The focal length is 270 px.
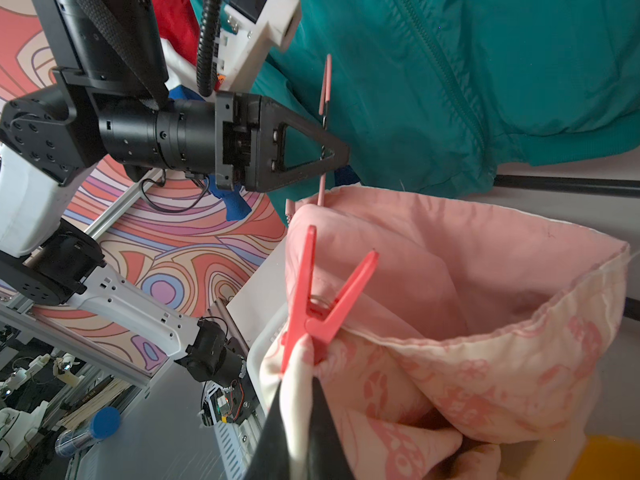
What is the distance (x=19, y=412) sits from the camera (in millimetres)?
856

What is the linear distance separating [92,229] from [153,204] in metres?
0.140

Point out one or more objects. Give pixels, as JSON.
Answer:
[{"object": "red clothespin", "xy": [317, 307]}]

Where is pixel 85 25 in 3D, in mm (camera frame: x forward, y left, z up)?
(166, 155, 132)

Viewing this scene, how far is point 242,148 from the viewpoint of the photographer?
0.215 m

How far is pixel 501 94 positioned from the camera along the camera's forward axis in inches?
12.54

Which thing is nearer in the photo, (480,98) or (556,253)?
(556,253)

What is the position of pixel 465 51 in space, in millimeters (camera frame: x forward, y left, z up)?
(309, -159, 194)

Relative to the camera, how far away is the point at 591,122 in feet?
0.947

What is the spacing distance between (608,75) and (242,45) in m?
0.322

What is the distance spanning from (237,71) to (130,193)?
596 millimetres

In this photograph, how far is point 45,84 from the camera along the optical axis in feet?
1.713

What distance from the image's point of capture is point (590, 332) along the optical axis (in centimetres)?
14.7

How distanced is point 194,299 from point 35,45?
0.637 meters

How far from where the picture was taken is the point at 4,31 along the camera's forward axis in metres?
0.477

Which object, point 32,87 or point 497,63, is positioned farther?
point 32,87

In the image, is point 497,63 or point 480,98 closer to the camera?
point 497,63

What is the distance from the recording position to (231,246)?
0.823 m
